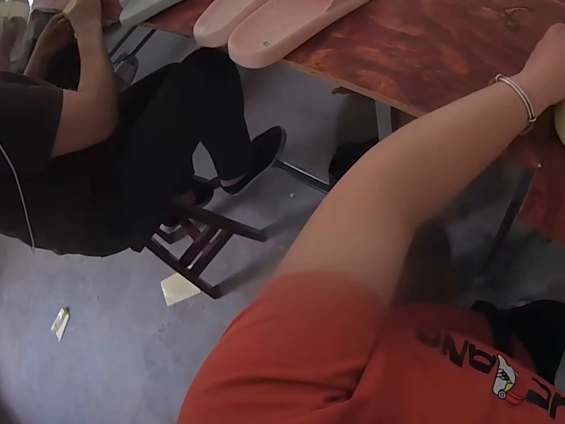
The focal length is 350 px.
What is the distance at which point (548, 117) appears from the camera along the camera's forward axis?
0.26 metres

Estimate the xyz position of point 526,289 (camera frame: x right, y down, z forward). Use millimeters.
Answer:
(714, 240, 824)

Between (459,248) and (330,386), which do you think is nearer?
(330,386)

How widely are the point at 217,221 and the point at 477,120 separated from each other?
879 mm

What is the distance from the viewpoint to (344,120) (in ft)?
4.17

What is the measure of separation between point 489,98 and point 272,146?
79.4cm

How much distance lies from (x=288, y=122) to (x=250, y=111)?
0.590 ft

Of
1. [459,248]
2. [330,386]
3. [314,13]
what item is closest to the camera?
[330,386]

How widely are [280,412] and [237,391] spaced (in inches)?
1.00

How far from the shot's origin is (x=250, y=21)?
1.258ft

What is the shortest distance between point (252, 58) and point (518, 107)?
0.29m

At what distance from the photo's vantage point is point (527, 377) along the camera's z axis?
203 mm

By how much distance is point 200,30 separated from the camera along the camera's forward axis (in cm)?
41.1

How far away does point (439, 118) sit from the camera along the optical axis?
0.24 metres

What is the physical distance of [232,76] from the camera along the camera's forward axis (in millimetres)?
712

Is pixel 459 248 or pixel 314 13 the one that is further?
pixel 459 248

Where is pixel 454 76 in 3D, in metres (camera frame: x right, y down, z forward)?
(0.175, -0.146, 0.312)

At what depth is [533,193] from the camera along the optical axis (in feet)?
0.83

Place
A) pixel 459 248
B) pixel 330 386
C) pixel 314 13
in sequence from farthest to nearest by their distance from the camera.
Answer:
pixel 459 248 > pixel 314 13 > pixel 330 386

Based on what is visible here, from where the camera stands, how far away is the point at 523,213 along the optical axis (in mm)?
257

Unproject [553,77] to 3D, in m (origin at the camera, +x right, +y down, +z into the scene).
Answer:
(0.236, -0.126, 0.223)

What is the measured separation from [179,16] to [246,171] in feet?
1.76
